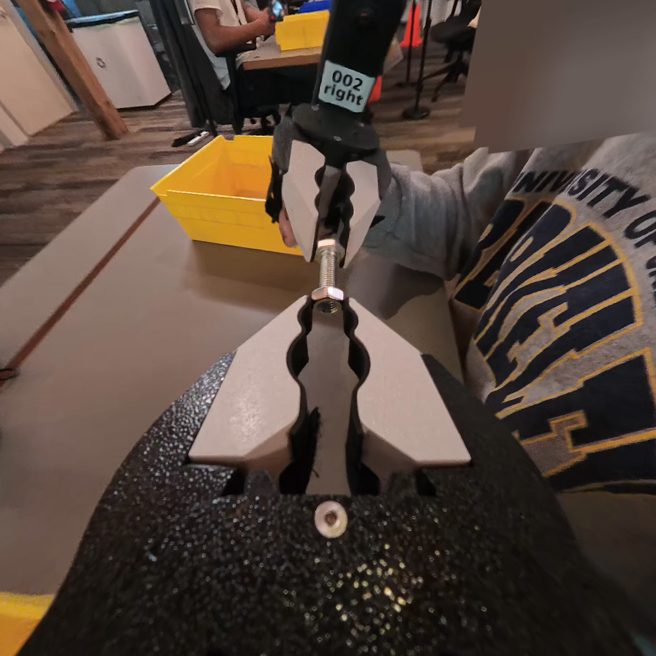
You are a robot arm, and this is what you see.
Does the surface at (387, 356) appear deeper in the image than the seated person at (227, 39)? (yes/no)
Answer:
no
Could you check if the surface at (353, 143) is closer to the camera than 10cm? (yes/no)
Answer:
no
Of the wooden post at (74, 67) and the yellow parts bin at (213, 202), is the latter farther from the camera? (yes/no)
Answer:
no
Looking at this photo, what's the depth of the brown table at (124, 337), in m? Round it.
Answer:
0.39m
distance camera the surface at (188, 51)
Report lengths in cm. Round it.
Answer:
152cm
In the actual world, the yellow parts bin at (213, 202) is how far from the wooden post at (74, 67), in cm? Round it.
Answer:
358cm
